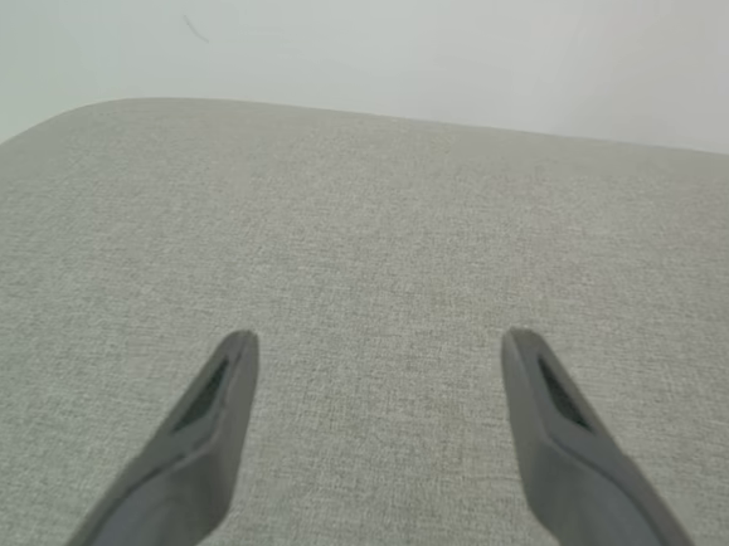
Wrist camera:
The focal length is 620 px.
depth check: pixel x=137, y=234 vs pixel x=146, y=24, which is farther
Pixel x=146, y=24.
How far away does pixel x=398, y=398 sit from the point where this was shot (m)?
About 0.21 m.
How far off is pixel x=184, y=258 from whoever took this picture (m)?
About 0.27 m.
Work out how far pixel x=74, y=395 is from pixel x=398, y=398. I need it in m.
About 0.11 m.
